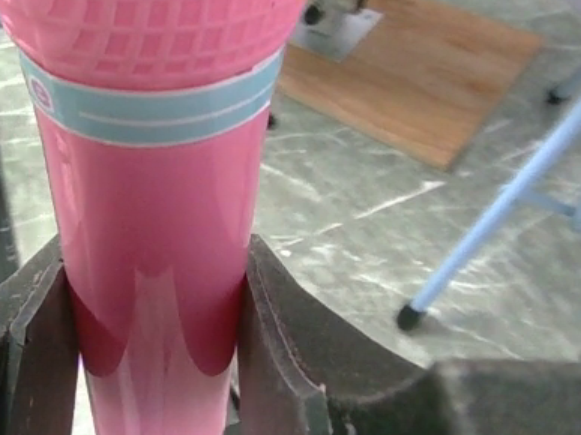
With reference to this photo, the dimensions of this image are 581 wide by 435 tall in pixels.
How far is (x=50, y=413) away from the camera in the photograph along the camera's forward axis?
0.312 feet

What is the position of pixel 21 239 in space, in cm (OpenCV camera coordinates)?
(-28.9, 2.5, 66.9)

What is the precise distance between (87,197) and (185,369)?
4.5cm

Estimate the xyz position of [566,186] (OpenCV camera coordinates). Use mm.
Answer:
(264, -32, 680)

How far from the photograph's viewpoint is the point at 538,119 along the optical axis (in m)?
0.73

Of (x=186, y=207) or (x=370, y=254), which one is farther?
(x=370, y=254)

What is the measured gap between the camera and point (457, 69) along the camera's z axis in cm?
75.7

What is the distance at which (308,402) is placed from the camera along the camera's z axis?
5.5 cm

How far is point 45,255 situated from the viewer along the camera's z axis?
0.12 meters

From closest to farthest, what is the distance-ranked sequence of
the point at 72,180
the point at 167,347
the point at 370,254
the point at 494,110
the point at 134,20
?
the point at 134,20, the point at 72,180, the point at 167,347, the point at 370,254, the point at 494,110

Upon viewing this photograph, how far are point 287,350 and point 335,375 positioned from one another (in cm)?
1.0

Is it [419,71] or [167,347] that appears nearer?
[167,347]

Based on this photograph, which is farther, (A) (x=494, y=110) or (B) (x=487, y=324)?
(A) (x=494, y=110)

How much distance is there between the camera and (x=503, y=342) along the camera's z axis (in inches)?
23.34

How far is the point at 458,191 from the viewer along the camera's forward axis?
0.68m

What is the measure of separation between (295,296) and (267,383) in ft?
0.08

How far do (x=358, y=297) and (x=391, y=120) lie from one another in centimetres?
21.0

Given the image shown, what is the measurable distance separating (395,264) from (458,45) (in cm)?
29.6

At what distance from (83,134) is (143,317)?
38 millimetres

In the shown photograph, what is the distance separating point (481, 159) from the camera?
70.1cm

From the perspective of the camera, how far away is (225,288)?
112 millimetres

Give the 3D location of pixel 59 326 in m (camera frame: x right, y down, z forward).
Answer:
(-0.037, 0.018, 0.102)

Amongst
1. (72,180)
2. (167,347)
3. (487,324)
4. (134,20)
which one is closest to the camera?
(134,20)
